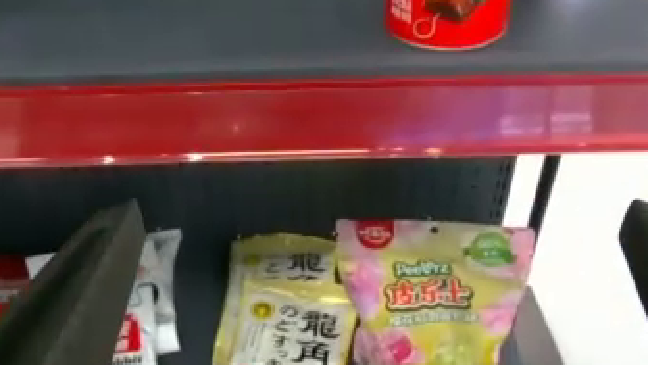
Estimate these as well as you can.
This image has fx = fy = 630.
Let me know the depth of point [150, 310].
Somewhere near 68.3 cm.
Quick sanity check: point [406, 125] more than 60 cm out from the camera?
no
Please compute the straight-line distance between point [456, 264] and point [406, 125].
Estimated: 27.6 cm.
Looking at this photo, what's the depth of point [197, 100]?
It's 31.3 cm away.
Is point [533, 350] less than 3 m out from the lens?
yes
